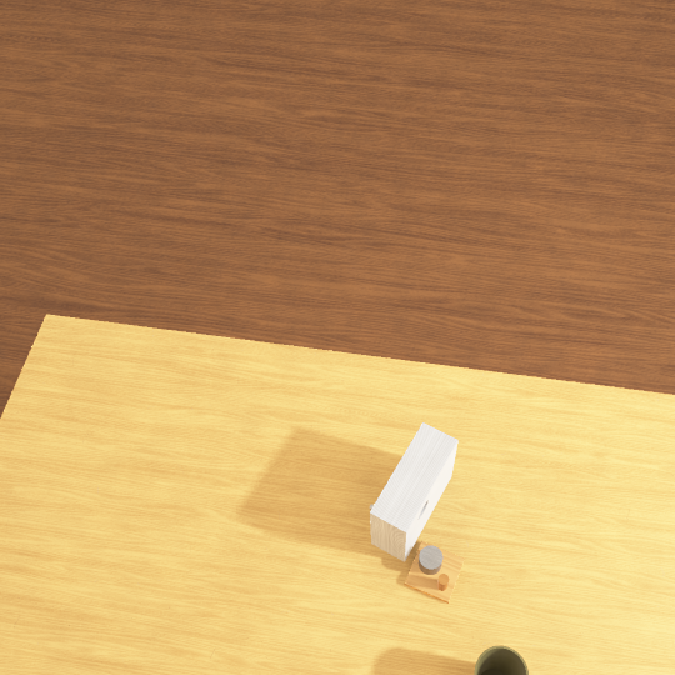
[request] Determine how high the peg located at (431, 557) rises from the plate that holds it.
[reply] 3.1 cm
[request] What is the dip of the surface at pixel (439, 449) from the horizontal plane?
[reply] 0 degrees
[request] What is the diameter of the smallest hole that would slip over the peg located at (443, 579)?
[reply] 1.5 cm
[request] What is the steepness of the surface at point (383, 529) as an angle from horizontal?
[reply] 90 degrees
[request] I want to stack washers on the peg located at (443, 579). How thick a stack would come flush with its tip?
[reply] 3.4 cm
